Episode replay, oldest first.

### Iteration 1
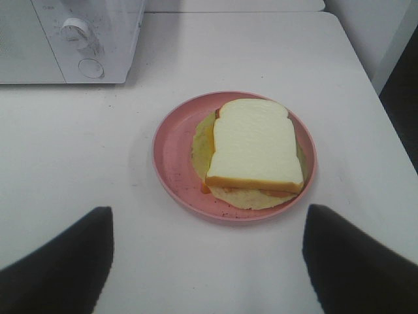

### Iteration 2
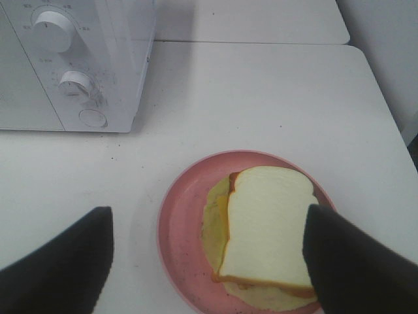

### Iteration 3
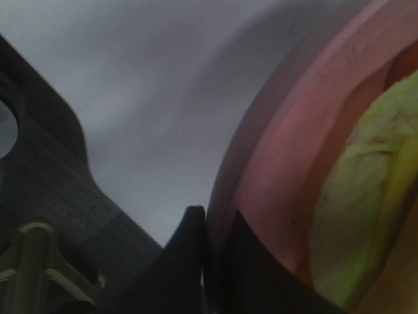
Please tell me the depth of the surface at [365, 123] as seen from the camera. Approx. 11.6 cm
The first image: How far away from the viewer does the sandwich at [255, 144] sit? Approx. 39.6 cm
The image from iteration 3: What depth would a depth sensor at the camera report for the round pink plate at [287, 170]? Approx. 11.6 cm
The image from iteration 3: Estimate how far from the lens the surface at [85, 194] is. Approx. 104.0 cm
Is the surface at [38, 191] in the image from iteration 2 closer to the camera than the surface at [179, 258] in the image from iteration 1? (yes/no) No
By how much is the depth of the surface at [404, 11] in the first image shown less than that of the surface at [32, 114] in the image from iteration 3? 39.8 cm
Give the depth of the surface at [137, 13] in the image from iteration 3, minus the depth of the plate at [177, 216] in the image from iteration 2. -21.8 cm
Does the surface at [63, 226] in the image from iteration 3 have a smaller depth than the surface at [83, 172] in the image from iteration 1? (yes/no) No
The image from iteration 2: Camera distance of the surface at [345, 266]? Approx. 9.2 cm
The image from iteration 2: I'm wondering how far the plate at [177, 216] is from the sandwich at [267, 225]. Approx. 11.4 cm
